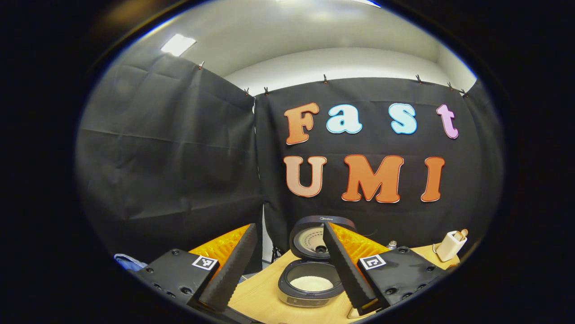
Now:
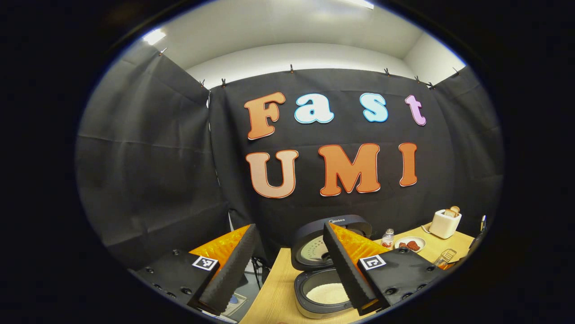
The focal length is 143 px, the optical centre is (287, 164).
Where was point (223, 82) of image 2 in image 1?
[266, 90]
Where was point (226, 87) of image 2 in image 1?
[269, 95]
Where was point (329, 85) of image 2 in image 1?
[359, 96]
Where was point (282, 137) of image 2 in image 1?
[315, 144]
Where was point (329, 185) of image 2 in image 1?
[350, 191]
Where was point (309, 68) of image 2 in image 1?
[342, 77]
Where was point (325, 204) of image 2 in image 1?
[344, 208]
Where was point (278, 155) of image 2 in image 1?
[310, 159]
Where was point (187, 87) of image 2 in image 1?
[233, 96]
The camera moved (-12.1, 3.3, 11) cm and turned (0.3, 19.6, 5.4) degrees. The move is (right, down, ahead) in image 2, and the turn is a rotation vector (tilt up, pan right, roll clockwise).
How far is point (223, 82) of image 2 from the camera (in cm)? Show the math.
In image 1: (266, 90)
Lens distortion: too large to triangulate
Estimated depth ≈ 91.8 cm
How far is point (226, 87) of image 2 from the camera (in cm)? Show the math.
In image 1: (269, 95)
Lens distortion: too large to triangulate
Estimated depth ≈ 91.2 cm
